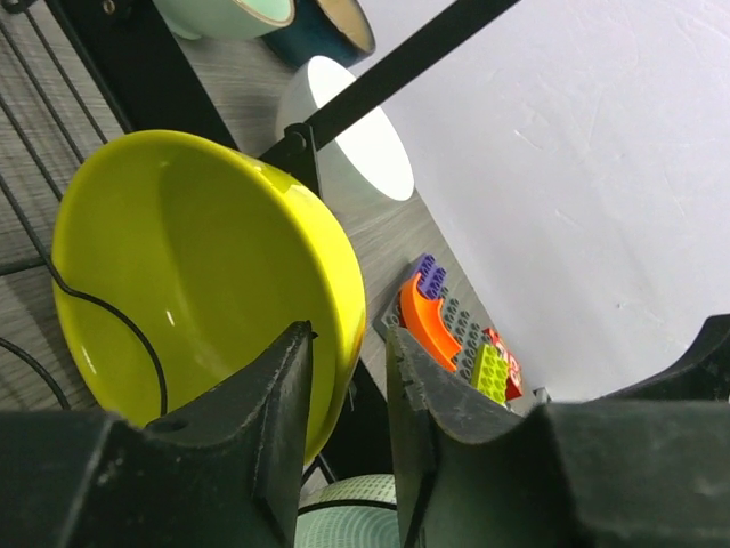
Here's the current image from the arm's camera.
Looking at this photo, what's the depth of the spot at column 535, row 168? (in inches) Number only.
22.3

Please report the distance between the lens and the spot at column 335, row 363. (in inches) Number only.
5.2

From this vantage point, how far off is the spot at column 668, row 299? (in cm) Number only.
55.9

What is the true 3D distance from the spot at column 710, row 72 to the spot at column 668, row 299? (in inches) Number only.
9.4

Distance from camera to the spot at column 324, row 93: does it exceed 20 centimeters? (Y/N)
Y

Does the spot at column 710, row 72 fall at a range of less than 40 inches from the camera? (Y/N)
Y

